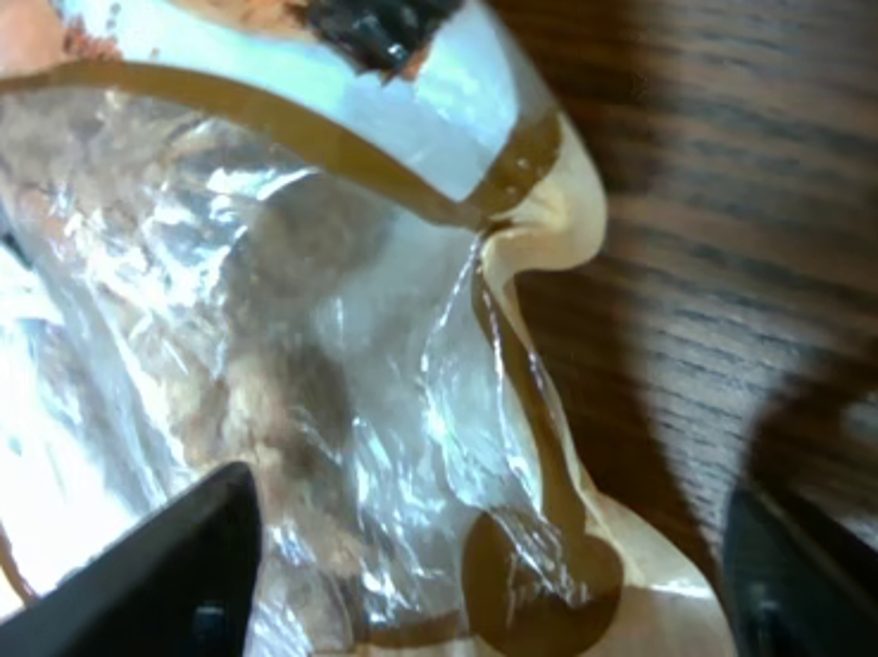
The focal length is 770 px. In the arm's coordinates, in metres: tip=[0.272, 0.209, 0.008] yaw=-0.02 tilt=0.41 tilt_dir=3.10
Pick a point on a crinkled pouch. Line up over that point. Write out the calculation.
Crinkled pouch: pixel (158, 146)
Going straight down, the gripper lands at: (539, 421)
Gap right in the picture ≈ -0.046 m
Gap up in the picture ≈ 0.040 m
Picture right, in the arm's axes = (cos(yaw), sin(yaw)) = (cos(-0.02), sin(-0.02)) = (1.000, -0.020)
Picture up, in the arm's axes = (-sin(yaw), cos(yaw)) = (0.020, 1.000)
Move = gap right × picture right + gap up × picture up = -0.046 × (1.000, -0.020) + 0.040 × (0.020, 1.000) = (-0.045, 0.041) m
Goal = tip + move = (0.272, 0.209) + (-0.045, 0.041) = (0.227, 0.250) m
Length of the move = √((-0.045)² + 0.041²) = 0.061 m
Already lined up (within 0.02 m)? 0.061 ≥ 0.02, so no
